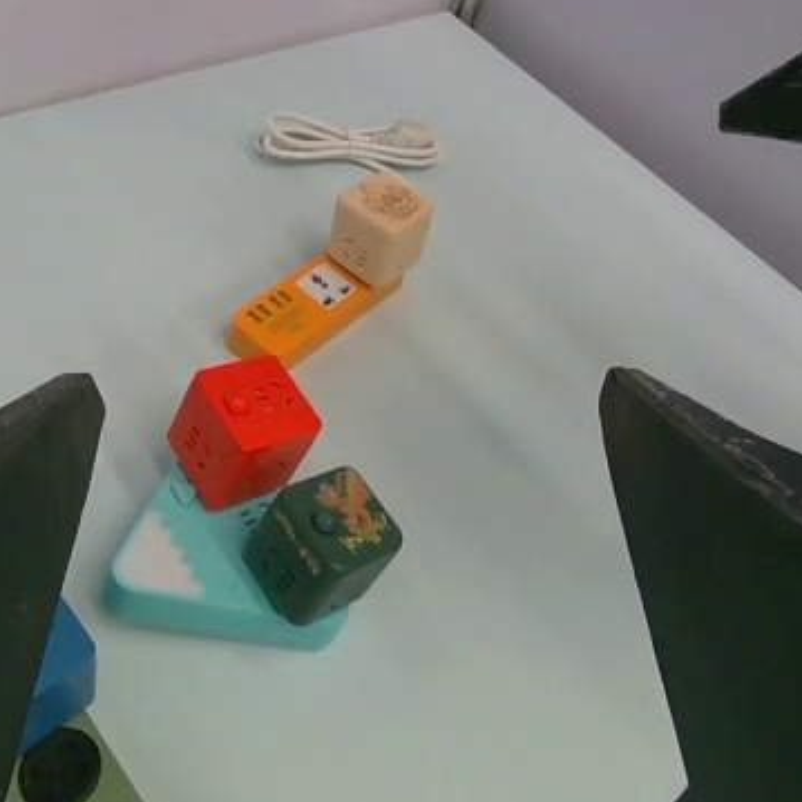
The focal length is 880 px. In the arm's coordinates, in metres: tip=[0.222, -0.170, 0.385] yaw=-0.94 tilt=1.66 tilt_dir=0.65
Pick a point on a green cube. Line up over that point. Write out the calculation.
Green cube: pixel (327, 539)
Where the gripper would land: below the picture
Error right in the picture ≈ 0.045 m
Error up in the picture ≈ 0.131 m
Picture right, in the arm's axes = (cos(yaw), sin(yaw)) = (cos(-0.94), sin(-0.94)) = (0.590, -0.808)
Picture up, in the arm's axes = (-sin(yaw), cos(yaw)) = (0.808, 0.590)
Move = error right · picture right + error up · picture up = 0.045 · (0.590, -0.808) + 0.131 · (0.808, 0.590) = (0.132, 0.041) m
Target = tip + move = (0.222, -0.170) + (0.132, 0.041) = (0.354, -0.129) m
Distance to move = √(0.132² + 0.041²) = 0.138 m
Already lined up (within 0.02 m)? 0.138 ≥ 0.02, so no
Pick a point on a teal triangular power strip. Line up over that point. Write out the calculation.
Teal triangular power strip: pixel (182, 579)
Where the gripper would land: below the picture
Error right in the picture ≈ -0.026 m
Error up in the picture ≈ 0.128 m
Picture right, in the arm's axes = (cos(yaw), sin(yaw)) = (cos(-0.94), sin(-0.94)) = (0.590, -0.808)
Picture up, in the arm's axes = (-sin(yaw), cos(yaw)) = (0.808, 0.590)
Move = error right · picture right + error up · picture up = -0.026 · (0.590, -0.808) + 0.128 · (0.808, 0.590) = (0.088, 0.097) m
Target = tip + move = (0.222, -0.170) + (0.088, 0.097) = (0.310, -0.073) m
Distance to move = √(0.088² + 0.097²) = 0.131 m
Already lined up (within 0.02 m)? 0.131 ≥ 0.02, so no
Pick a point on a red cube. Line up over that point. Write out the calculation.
Red cube: pixel (246, 427)
Where the gripper would land: below the picture
Error right in the picture ≈ -0.002 m
Error up in the picture ≈ 0.192 m
Picture right, in the arm's axes = (cos(yaw), sin(yaw)) = (cos(-0.94), sin(-0.94)) = (0.590, -0.808)
Picture up, in the arm's axes = (-sin(yaw), cos(yaw)) = (0.808, 0.590)
Move = error right · picture right + error up · picture up = -0.002 · (0.590, -0.808) + 0.192 · (0.808, 0.590) = (0.154, 0.115) m
Target = tip + move = (0.222, -0.170) + (0.154, 0.115) = (0.376, -0.055) m
Distance to move = √(0.154² + 0.115²) = 0.192 m
Already lined up (within 0.02 m)? 0.192 ≥ 0.02, so no
